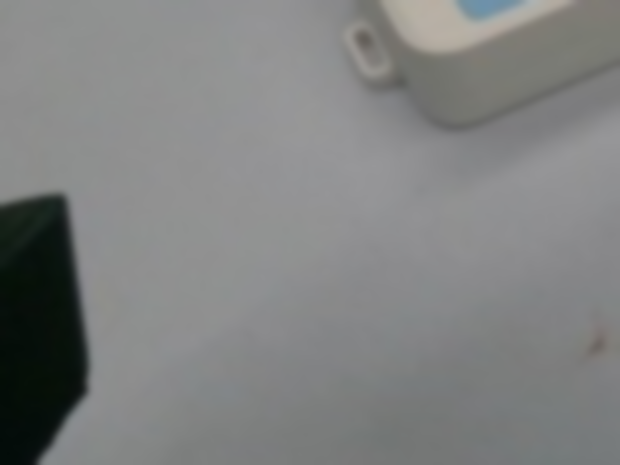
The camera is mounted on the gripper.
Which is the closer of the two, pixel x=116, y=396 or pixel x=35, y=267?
pixel x=35, y=267

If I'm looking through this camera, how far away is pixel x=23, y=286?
84 millimeters

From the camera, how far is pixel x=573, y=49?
184 millimeters

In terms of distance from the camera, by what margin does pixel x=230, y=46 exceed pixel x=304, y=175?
33 millimeters

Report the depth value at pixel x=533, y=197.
183 millimeters

